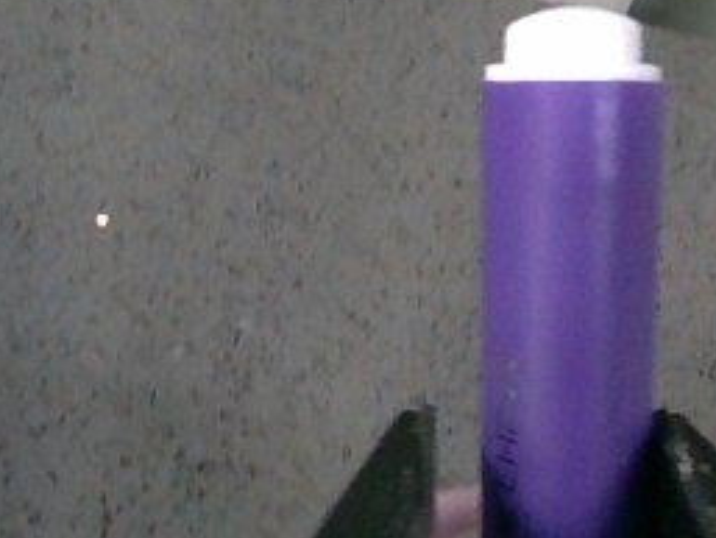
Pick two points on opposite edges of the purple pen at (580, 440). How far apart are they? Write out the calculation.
Actual size ≈ 1.3 cm
Edges: (484, 440), (648, 441)
Size in pixels = √((648 − 484)² + (441 − 440)²) = 164 px
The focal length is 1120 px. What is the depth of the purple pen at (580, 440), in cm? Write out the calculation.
Distance = focal length × actual size ÷ size in pixels = 1120 × 1.3 ÷ 164 = 8.9 cm
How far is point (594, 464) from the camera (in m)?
0.089
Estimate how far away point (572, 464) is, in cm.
8.9
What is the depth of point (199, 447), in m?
0.231
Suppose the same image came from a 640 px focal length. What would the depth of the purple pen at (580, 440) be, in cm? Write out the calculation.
Distance = focal length × actual size ÷ size in pixels = 640 × 1.3 ÷ 164 = 5.1 cm
